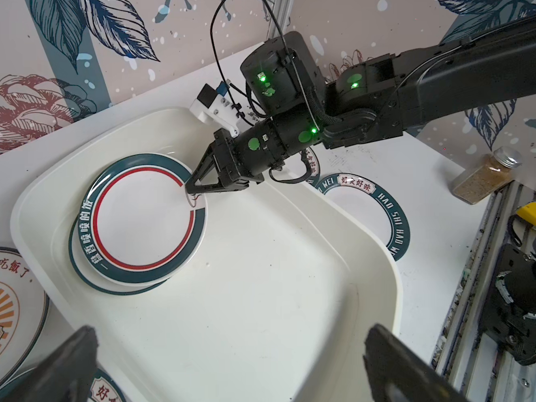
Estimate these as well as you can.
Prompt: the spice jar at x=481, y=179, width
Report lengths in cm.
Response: 5.5 cm.

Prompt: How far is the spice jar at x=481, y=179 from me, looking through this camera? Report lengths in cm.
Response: 53.5 cm.

